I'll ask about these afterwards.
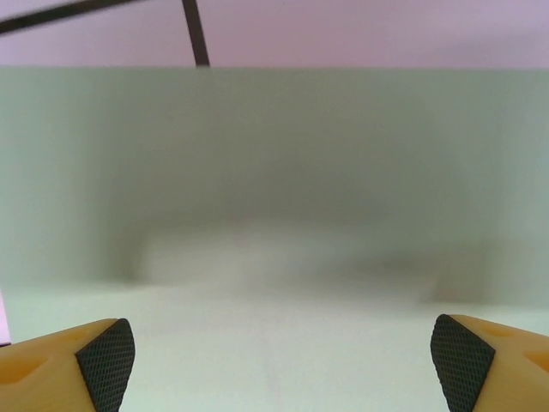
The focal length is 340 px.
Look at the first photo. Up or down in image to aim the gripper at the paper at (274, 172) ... Up.
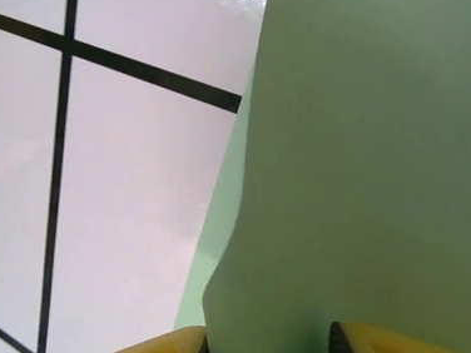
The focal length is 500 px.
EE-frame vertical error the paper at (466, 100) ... 0.05 m up.
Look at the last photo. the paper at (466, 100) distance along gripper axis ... 0.01 m.
